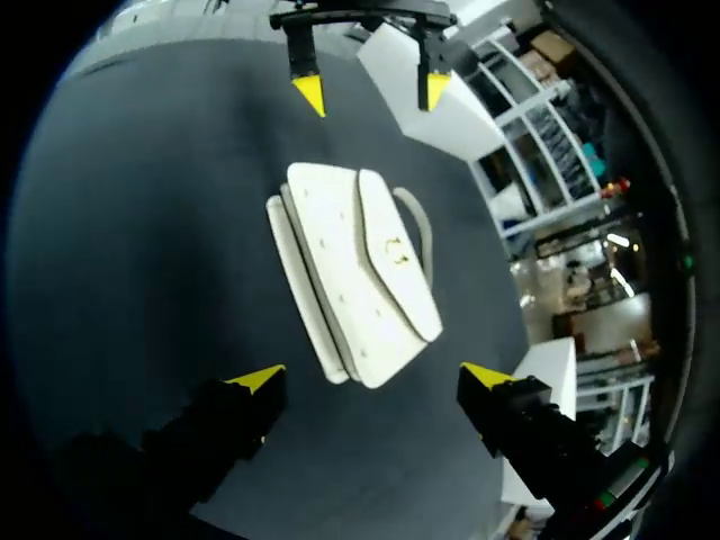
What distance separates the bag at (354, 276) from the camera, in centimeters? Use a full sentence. The distance from the camera to the bag at (354, 276) is 19.5 centimeters.
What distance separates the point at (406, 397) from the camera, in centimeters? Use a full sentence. The distance from the camera to the point at (406, 397) is 26.4 centimeters.
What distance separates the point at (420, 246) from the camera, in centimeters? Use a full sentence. The distance from the camera to the point at (420, 246) is 35.2 centimeters.
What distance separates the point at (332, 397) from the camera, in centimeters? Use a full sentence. The distance from the camera to the point at (332, 397) is 21.0 centimeters.
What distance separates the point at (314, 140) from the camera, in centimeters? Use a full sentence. The distance from the camera to the point at (314, 140) is 28.1 centimeters.
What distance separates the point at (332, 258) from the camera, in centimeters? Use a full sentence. The distance from the camera to the point at (332, 258) is 18.5 centimeters.
